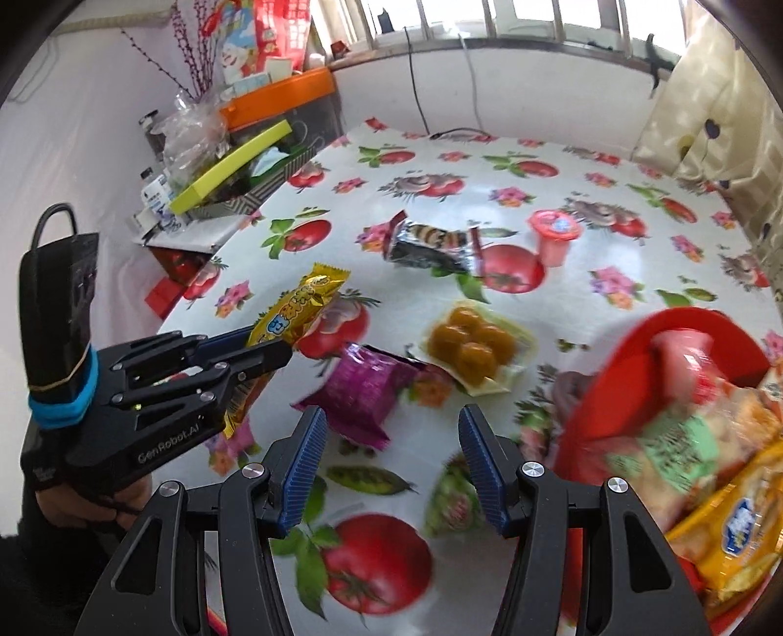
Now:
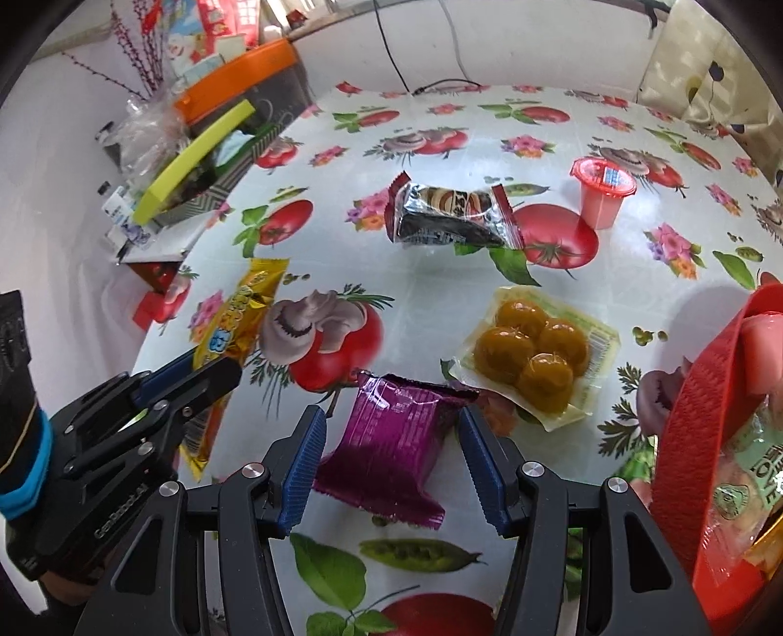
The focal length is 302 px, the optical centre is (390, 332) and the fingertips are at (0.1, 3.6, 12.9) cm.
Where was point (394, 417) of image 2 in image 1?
[364, 367]
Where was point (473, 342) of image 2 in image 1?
[429, 334]
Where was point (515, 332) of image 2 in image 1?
[459, 329]
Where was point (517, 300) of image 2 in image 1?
[465, 308]
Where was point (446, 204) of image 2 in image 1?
[429, 238]
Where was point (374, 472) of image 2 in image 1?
[345, 401]
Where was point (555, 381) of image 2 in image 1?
[478, 360]
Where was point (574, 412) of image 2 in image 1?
[492, 384]
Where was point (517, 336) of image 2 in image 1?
[460, 331]
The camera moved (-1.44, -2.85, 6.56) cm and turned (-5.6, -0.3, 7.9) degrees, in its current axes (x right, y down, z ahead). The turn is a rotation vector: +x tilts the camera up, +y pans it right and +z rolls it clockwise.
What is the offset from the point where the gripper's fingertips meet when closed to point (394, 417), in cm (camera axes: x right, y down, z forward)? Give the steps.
Match in image 1: (364, 367)
Lens distortion: small
Corrected for the turn = (364, 367) rotated by (5.6, 0.3, -7.9) degrees = (369, 341)
Disparity in y = 341 − 417 = -76 px
Pixels from centre = 341 − 332 = 9 px
Depth = (focal length × move down − pixels from centre × move ahead) ÷ disparity = (302 × (-2.85) − 9 × 6.56) ÷ (-76) = (-860.7 − 59.04) ÷ (-76) = -919.74 ÷ (-76) = 12.1 cm
Right of the camera = (x − centre x) × depth ÷ focal length = (394 − 390) × 12.1 ÷ 302 = 0.2 cm
Down from the camera = (y − centre y) × depth ÷ focal length = (417 − 332) × 12.1 ÷ 302 = 3.4 cm
From the fingertips = (right, down, depth) − fingertips = (0.2, 3.4, 12.1) − (0.1, 3.6, 12.9) = (0.1, -0.2, -0.8) cm
Between the fingers? yes
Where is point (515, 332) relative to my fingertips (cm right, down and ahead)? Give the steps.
Match in image 1: (459, 329)
Lens distortion: too large to triangulate
Depth by eye ≈ 13.1 cm
Right of the camera ≈ 5.7 cm
Down from the camera ≈ 0.0 cm
From the fingertips = (right, down, depth) − fingertips = (5.7, 0.0, 13.1) − (0.1, 3.6, 12.9) = (5.6, -3.6, 0.2) cm
Between the fingers? no
